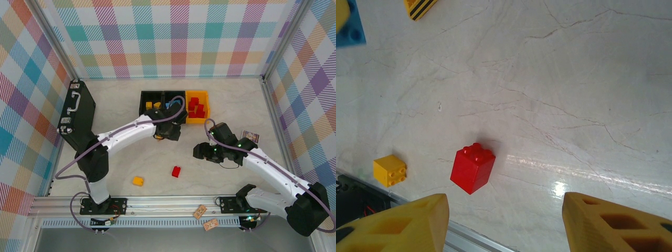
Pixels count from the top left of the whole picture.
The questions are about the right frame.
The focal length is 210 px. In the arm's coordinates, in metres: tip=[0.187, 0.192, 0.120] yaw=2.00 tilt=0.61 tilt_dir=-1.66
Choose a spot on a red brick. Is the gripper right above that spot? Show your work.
Red brick: pixel (472, 169)
Where the gripper would land: (567, 146)
Gap right in the picture ≈ -0.087 m
Gap up in the picture ≈ -0.028 m
Picture right, in the arm's axes = (cos(yaw), sin(yaw)) = (cos(2.00), sin(2.00)) = (-0.416, 0.909)
Picture up, in the arm's axes = (-sin(yaw), cos(yaw)) = (-0.909, -0.416)
Move = gap right · picture right + gap up · picture up = -0.087 · (-0.416, 0.909) + (-0.028) · (-0.909, -0.416) = (0.062, -0.067) m
Target = tip + move = (0.187, 0.192) + (0.062, -0.067) = (0.249, 0.125) m
Length of the move = √(0.062² + (-0.067)²) = 0.091 m
Lined up (within 0.02 m)? 0.091 ≥ 0.02, so no
